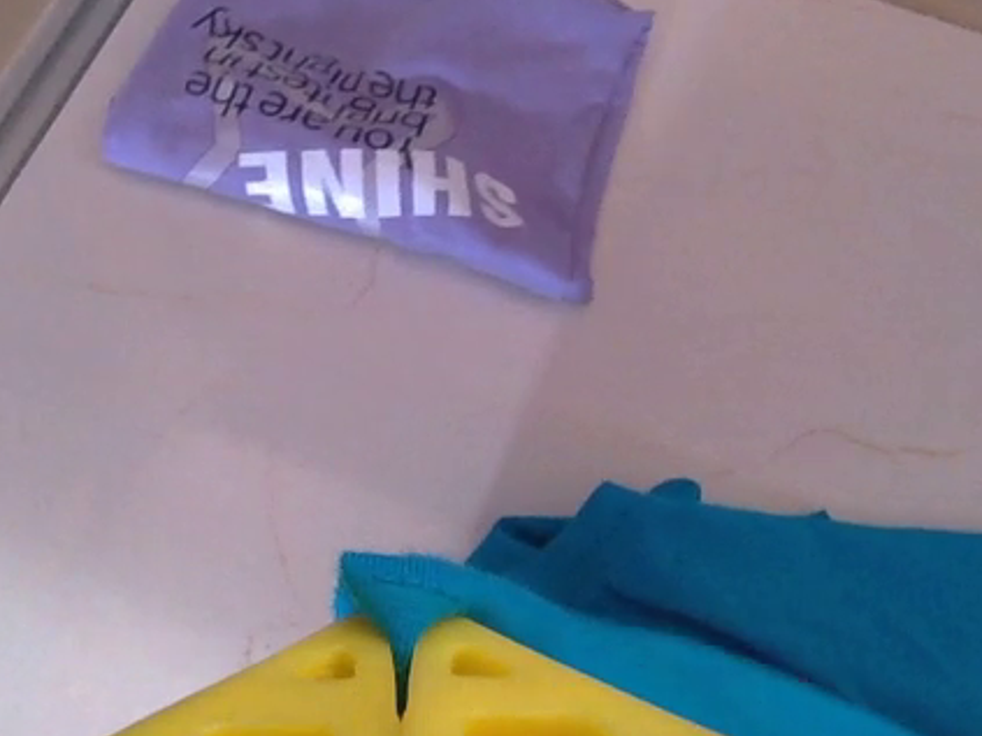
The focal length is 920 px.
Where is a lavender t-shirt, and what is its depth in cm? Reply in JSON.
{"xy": [391, 121], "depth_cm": 43.6}
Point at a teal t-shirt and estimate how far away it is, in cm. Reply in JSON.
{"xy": [855, 665], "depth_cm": 35.3}
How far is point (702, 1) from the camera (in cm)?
53.2
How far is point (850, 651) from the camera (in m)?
0.36
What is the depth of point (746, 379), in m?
0.43
